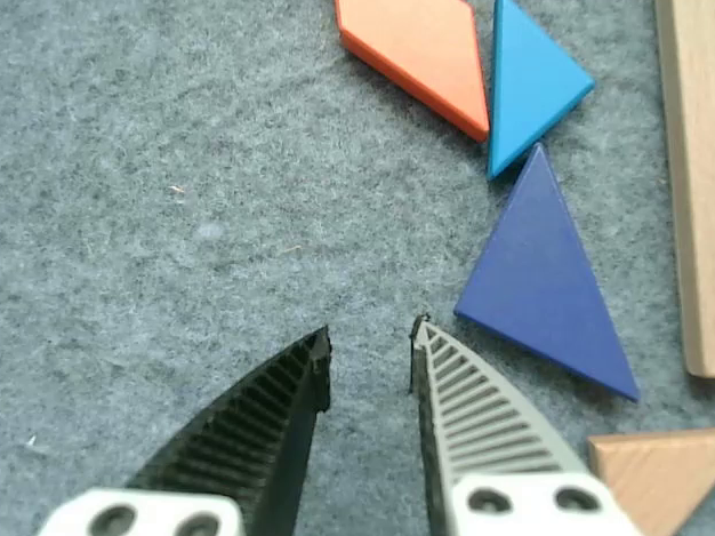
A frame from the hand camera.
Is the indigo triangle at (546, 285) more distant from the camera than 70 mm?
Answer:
yep
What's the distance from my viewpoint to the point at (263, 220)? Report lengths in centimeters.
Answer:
about 14.5 cm
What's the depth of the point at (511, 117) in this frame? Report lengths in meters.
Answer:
about 0.129 m
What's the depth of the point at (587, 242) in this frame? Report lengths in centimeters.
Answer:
about 13.4 cm
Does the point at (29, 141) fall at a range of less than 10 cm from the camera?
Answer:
nope
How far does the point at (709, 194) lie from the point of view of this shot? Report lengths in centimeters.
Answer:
about 12.2 cm
